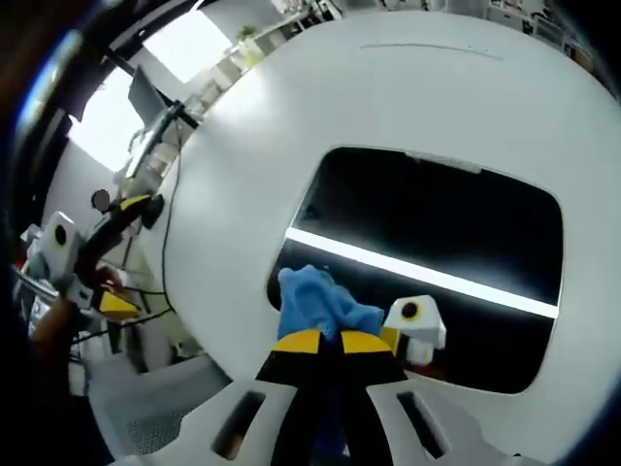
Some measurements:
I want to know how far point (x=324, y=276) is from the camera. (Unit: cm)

Roughly 12.3 cm from the viewpoint.

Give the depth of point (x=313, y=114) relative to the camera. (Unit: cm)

Depth: 23.7 cm.

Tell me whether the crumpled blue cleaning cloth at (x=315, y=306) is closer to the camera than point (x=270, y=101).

Yes.

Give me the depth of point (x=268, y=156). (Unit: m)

Maybe 0.240 m.

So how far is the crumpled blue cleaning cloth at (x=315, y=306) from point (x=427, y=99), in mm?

242 mm or so.

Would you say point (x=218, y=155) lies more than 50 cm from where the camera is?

No.

